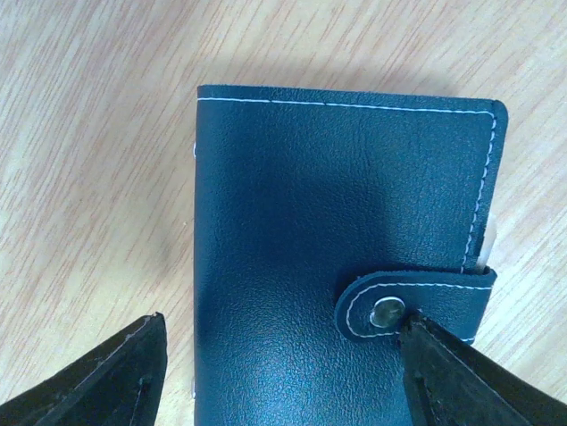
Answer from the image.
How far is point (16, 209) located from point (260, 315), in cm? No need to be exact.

9 cm.

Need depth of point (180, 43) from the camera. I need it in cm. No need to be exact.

10 cm.

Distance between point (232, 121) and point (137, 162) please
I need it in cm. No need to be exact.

4 cm.

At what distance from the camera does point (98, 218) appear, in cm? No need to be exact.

11 cm.

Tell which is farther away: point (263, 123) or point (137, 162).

Point (137, 162).

